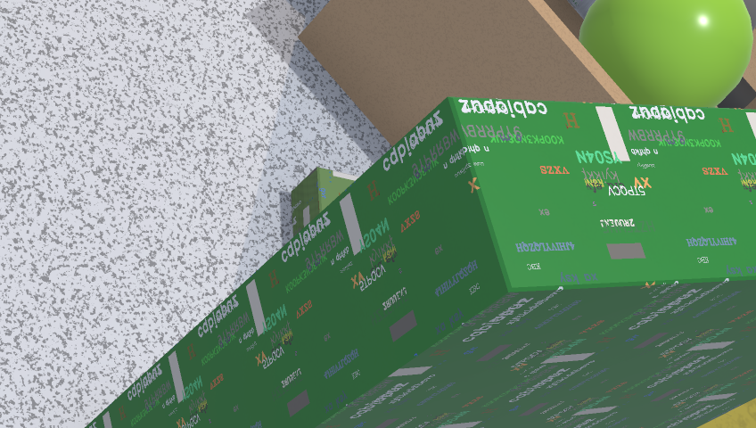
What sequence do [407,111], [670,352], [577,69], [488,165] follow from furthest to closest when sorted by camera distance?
[407,111], [577,69], [670,352], [488,165]

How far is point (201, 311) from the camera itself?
64.3cm

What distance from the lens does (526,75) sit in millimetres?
670

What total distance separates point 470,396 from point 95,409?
207 mm

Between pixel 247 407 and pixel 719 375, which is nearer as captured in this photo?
pixel 247 407

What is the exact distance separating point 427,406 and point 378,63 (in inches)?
11.95

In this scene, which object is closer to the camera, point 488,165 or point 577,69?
point 488,165

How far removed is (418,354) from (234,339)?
95 mm

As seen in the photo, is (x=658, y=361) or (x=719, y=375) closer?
(x=658, y=361)

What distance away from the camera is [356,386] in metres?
0.412

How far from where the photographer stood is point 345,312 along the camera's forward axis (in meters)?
0.416

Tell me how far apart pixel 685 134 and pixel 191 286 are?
0.285 metres

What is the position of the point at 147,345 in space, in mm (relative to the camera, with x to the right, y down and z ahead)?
(-93, 53, 623)

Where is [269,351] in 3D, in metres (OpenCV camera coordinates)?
(-0.032, 0.040, 0.449)

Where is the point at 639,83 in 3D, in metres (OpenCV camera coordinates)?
(0.116, -0.058, 0.684)

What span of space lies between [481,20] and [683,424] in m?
0.201

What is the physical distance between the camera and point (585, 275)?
0.373 metres

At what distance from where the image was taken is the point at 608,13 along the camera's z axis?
2.265ft

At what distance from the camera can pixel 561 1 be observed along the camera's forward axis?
2.784ft

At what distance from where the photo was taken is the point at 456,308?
0.375m

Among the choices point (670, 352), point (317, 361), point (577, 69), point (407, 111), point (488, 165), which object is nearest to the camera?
point (488, 165)

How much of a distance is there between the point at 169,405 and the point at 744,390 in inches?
7.89

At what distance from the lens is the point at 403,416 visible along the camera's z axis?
0.445m
